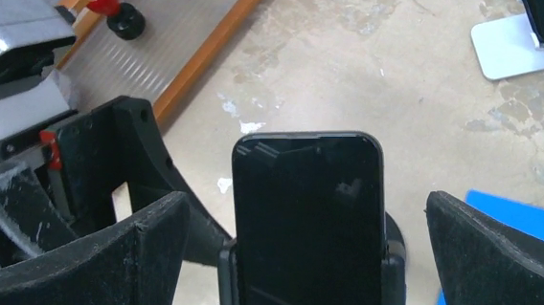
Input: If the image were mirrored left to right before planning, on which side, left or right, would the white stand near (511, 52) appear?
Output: left
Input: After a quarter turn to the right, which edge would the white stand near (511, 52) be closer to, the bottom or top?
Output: bottom
